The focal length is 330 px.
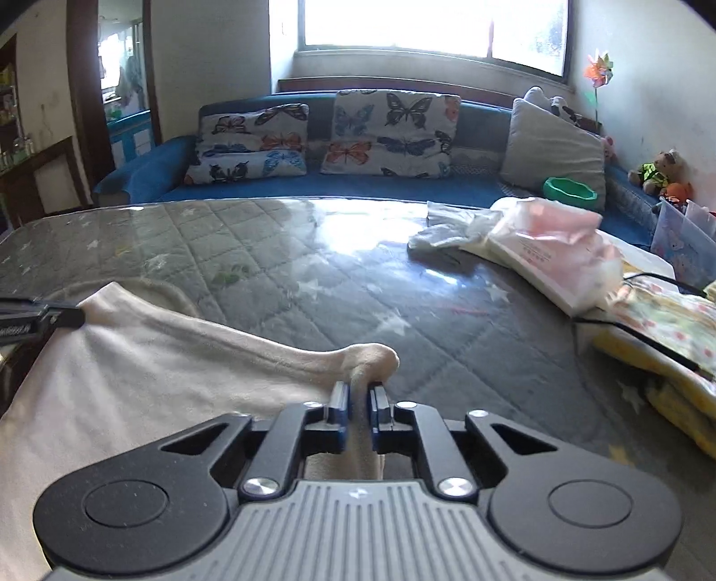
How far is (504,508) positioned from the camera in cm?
4.7

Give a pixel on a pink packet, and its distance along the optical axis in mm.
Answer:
(546, 250), 251 mm

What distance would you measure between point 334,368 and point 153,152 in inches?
66.86

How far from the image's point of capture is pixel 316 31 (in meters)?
1.824

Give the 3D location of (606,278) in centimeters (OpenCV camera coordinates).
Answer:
(21.0, -2.5, 22.3)

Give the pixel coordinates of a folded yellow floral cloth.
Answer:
(662, 330)

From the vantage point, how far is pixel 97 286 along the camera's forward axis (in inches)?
10.70

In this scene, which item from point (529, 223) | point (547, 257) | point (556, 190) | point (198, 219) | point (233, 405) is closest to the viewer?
point (233, 405)

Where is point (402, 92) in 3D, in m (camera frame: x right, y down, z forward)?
(0.214, -1.045, 1.350)

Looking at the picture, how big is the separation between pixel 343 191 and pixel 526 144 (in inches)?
38.18

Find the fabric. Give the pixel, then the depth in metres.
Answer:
(179,380), 0.190 metres

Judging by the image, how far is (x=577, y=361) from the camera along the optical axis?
0.682 ft

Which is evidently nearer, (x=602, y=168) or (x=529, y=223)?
(x=529, y=223)

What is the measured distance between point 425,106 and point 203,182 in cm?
113.1

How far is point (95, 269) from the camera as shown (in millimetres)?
296

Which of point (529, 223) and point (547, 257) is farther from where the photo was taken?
point (529, 223)

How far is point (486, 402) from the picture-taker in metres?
0.187

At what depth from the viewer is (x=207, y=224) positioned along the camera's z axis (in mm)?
364

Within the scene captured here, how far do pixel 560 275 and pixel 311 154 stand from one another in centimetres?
157.3

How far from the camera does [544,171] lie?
4.480 ft
